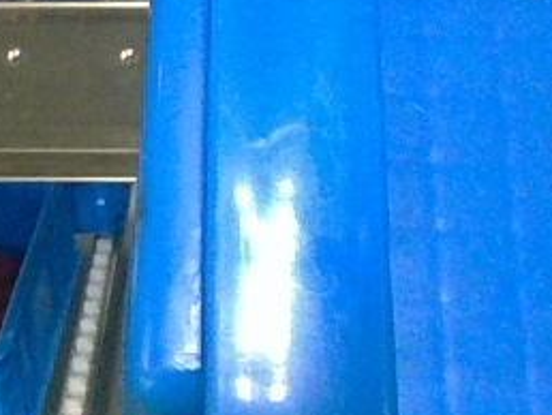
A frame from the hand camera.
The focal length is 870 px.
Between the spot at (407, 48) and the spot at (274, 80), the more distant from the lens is the spot at (407, 48).
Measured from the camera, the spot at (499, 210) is 25.2 centimetres away.
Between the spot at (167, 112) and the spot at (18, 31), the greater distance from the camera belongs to the spot at (18, 31).
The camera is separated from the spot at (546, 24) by 27.8 centimetres.
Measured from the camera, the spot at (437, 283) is 24.2 centimetres away.
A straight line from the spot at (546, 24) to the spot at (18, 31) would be 26.9 centimetres long.
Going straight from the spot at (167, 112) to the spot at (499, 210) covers 18.7 centimetres.
